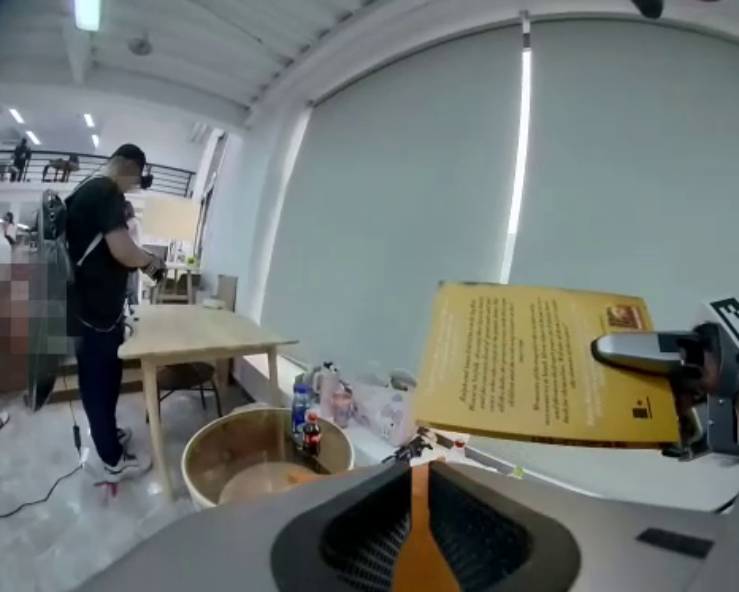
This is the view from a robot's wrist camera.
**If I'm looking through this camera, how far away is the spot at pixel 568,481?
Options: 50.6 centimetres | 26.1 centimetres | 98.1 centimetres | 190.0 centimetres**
50.6 centimetres

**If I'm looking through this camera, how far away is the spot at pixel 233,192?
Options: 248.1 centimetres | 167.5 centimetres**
248.1 centimetres

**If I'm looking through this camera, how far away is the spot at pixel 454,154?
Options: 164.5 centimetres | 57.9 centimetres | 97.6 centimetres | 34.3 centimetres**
97.6 centimetres

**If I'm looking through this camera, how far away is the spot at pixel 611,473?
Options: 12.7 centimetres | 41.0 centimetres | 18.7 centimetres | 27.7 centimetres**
41.0 centimetres

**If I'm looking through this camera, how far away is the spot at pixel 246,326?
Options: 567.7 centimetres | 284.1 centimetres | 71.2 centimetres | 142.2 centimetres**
142.2 centimetres

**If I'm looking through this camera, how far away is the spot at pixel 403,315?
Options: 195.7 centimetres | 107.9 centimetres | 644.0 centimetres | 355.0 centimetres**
107.9 centimetres

